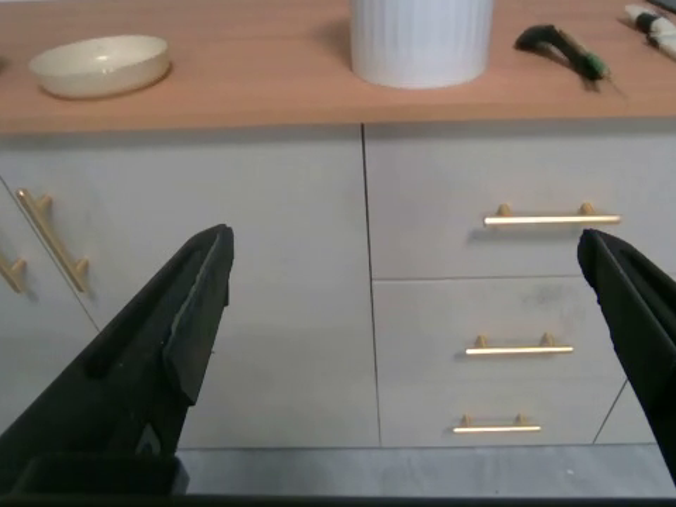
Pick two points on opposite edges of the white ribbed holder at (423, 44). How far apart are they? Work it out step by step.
Physical size ≈ 13.8 cm
Edge pixels: (351, 44), (487, 44)
Size in the image = 487 - 351 = 136 px
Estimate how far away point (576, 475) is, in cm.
85.7
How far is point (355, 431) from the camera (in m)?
0.882
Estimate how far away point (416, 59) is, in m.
0.428
